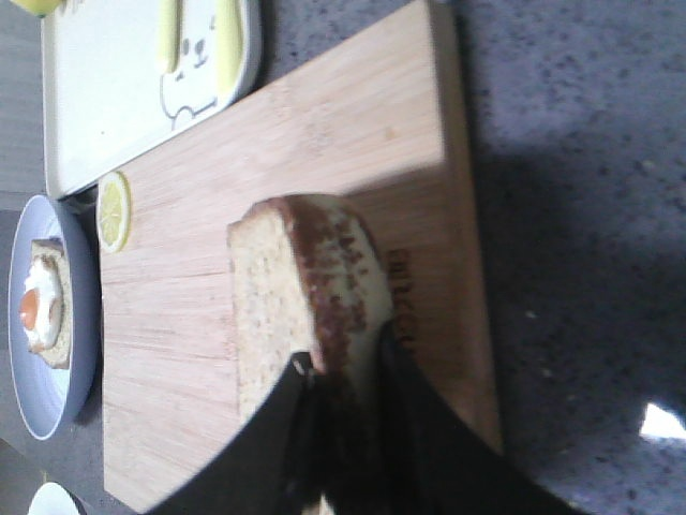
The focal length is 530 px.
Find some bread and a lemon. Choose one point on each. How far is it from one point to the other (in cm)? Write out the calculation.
Bread: at (46, 249), depth ≈ 48.9 cm
Lemon: at (113, 215), depth ≈ 37.7 cm
Offset across the image ≈ 11.1 cm
Depth offset = 48.9 − 37.7 = 11.2 cm
Straight-line distance = √(offset across the image² + depth offset²) = √(11.1² + 11.2²) = 15.8 cm
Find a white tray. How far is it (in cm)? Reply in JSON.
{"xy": [110, 106], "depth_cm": 43.0}
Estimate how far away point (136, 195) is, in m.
0.355
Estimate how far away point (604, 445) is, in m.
0.152
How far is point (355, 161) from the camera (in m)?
0.203
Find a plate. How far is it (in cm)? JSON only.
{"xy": [50, 396], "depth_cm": 53.2}
